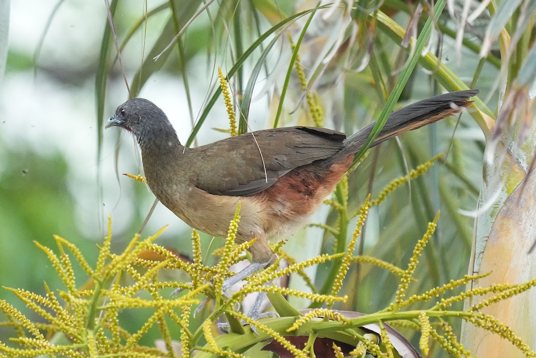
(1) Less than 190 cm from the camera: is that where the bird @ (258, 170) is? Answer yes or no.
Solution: Yes
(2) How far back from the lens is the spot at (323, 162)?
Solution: Estimated at 121.1 cm.
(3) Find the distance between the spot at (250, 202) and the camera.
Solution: 116.8 cm from the camera.
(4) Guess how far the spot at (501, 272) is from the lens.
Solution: Close to 98.1 cm.
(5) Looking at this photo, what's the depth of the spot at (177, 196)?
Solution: It's about 116.8 cm away.
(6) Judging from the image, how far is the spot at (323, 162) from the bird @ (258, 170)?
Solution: Around 9.7 cm, point to point.
